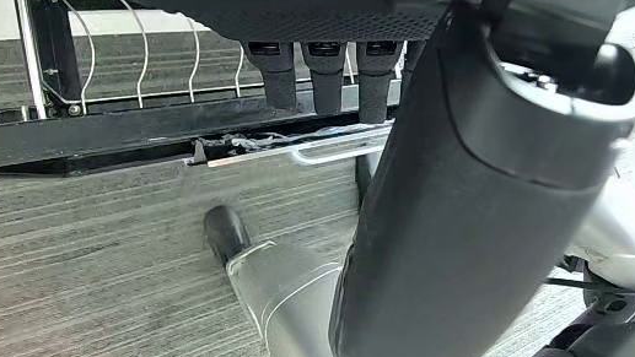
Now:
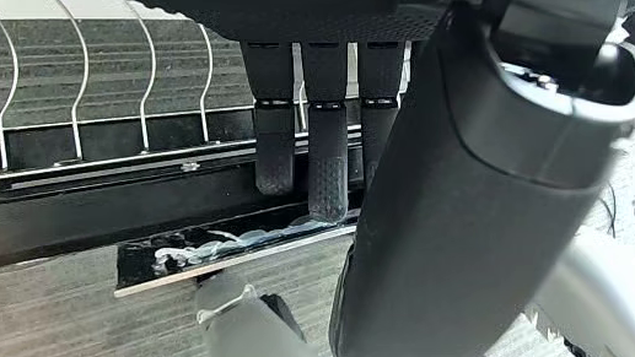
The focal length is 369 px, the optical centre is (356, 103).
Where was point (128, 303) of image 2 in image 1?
[166, 288]
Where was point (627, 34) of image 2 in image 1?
hidden
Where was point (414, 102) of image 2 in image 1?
on the gripper
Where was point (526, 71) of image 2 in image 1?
on the gripper
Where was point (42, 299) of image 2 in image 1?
[90, 286]
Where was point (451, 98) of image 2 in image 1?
on the gripper
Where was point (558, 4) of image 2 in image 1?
on the gripper
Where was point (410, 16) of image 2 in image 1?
on the gripper
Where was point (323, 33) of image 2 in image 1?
on the gripper
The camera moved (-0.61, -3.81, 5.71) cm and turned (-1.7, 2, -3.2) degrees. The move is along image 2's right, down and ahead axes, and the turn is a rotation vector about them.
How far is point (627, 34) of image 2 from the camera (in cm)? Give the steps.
Match in image 1: hidden, so can't triangulate
Depth ≈ 30.8 cm
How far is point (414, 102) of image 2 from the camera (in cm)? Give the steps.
Match in image 1: it moves with the camera, so can't triangulate
Depth ≈ 7.1 cm
